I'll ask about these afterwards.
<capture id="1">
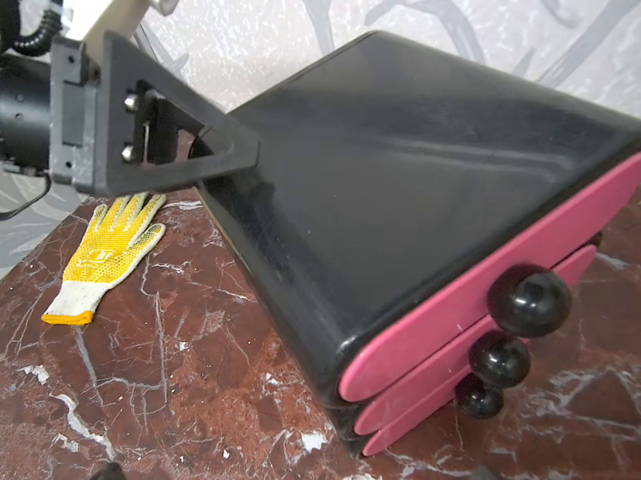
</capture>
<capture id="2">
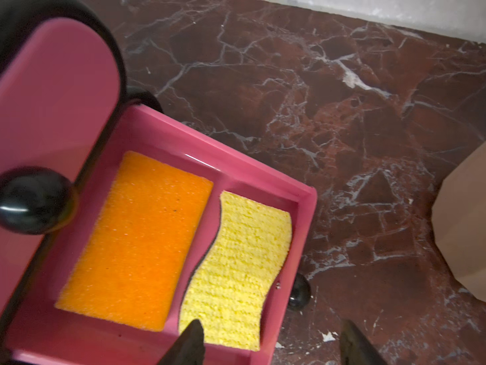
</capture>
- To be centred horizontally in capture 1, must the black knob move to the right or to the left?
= left
